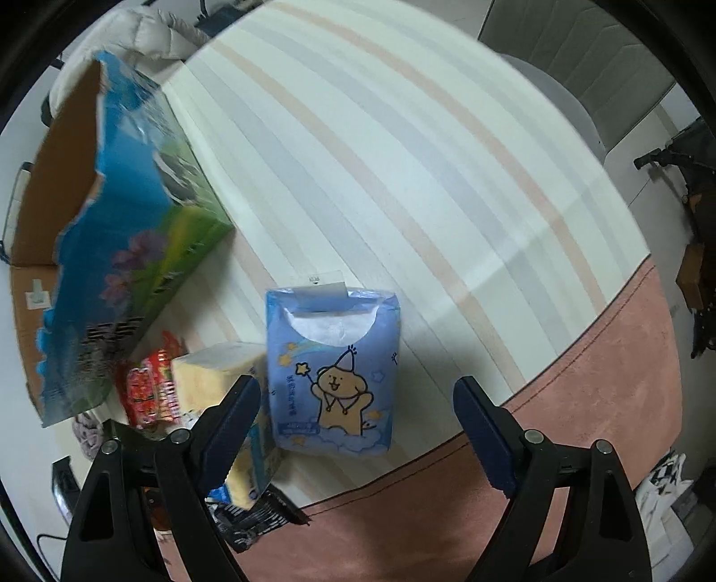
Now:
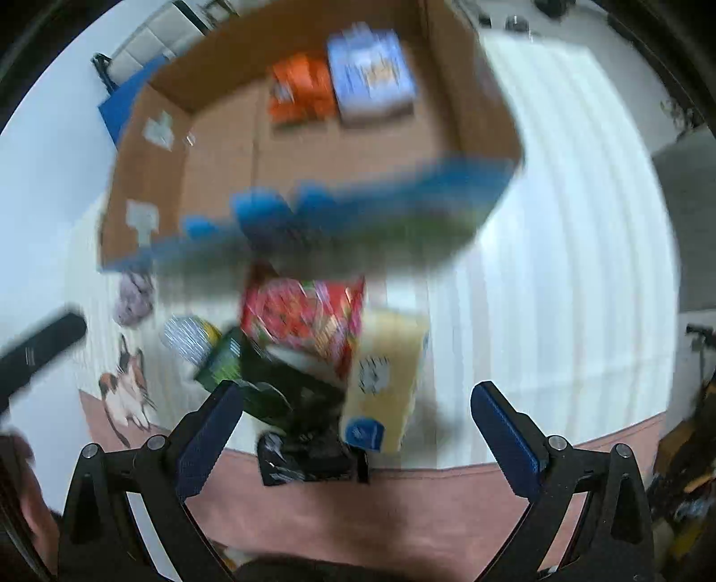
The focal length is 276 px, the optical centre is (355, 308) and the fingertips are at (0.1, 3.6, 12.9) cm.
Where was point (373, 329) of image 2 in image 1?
[182, 385]
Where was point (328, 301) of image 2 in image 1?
[154, 372]
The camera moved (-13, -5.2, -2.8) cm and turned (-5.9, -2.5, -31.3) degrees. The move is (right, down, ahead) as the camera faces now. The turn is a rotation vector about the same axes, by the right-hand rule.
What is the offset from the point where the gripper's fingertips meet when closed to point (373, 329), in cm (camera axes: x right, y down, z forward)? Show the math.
Same point in image 1: (182, 385)
Lens distortion: too large to triangulate
Depth ~ 18.4 cm
Right of the camera = (x - centre x) * depth / focal length = (373 - 355) * 18.4 / 276 = 1.2 cm
Down from the camera = (y - centre y) * depth / focal length = (329 - 308) * 18.4 / 276 = 1.4 cm
Offset = (right, down, depth) - fingertips = (1.2, 1.4, 18.4) - (0.1, 3.6, 12.9) = (1.1, -2.2, 5.5) cm
Between the fingers? no
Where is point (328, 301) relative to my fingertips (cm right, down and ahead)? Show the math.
Same point in image 1: (154, 372)
Lens distortion: too large to triangulate
Depth ~ 20.1 cm
Right of the camera = (x - centre x) * depth / focal length = (328 - 355) * 20.1 / 276 = -2.0 cm
Down from the camera = (y - centre y) * depth / focal length = (301 - 308) * 20.1 / 276 = -0.5 cm
Offset = (right, down, depth) - fingertips = (-2.0, -0.5, 20.1) - (0.1, 3.6, 12.9) = (-2.1, -4.1, 7.2) cm
Between the fingers? no
